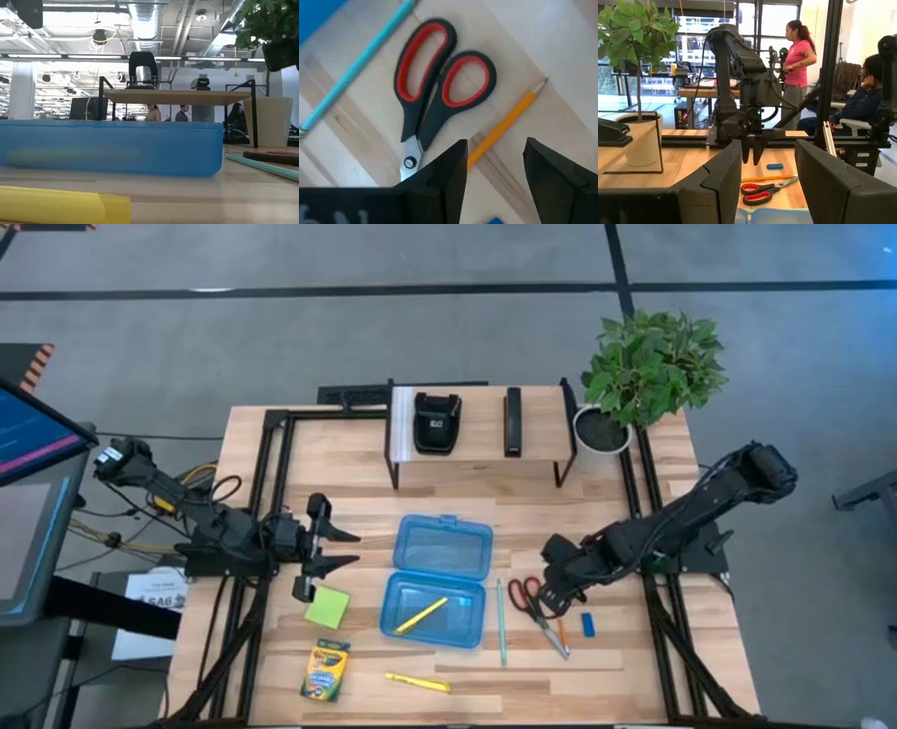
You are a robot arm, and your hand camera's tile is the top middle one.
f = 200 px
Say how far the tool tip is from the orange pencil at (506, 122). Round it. approximately 5 centimetres
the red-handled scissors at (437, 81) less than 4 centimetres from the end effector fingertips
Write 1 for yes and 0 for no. 0
